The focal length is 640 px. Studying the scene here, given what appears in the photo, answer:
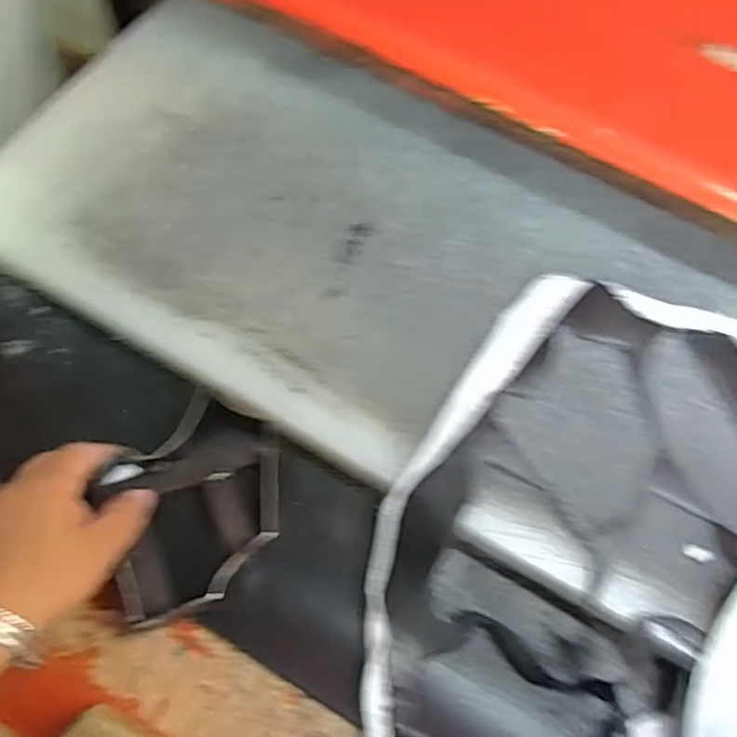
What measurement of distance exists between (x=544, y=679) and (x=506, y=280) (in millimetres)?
284

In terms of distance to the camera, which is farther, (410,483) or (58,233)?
(58,233)

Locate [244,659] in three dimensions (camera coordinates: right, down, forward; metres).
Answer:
(-0.078, 0.181, 0.400)

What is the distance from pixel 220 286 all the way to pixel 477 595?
29.2 centimetres

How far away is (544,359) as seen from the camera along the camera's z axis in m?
0.478

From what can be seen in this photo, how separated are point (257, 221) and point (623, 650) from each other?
0.400 m

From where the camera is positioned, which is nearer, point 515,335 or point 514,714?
point 514,714

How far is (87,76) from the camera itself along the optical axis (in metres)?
0.548

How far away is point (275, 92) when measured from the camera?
551 millimetres

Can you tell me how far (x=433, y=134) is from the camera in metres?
0.537

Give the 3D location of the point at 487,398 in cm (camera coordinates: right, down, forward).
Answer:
(8.5, 2.2, 46.1)

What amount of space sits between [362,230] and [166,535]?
10.55 inches

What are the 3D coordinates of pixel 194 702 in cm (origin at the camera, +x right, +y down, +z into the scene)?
(-10.5, 20.1, 38.7)

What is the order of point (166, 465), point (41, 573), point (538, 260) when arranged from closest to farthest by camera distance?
point (41, 573), point (166, 465), point (538, 260)

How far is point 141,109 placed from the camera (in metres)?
0.535

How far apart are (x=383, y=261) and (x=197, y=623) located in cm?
28.9

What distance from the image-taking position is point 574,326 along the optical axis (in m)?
0.489

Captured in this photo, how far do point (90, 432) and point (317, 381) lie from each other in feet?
0.560

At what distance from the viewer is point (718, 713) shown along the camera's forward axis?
0.395 m

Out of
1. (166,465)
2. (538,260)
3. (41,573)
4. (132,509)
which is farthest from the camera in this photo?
(538,260)

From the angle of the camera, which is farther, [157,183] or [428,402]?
[157,183]

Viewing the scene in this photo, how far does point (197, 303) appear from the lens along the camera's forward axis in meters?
0.474

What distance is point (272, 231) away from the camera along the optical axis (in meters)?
0.505
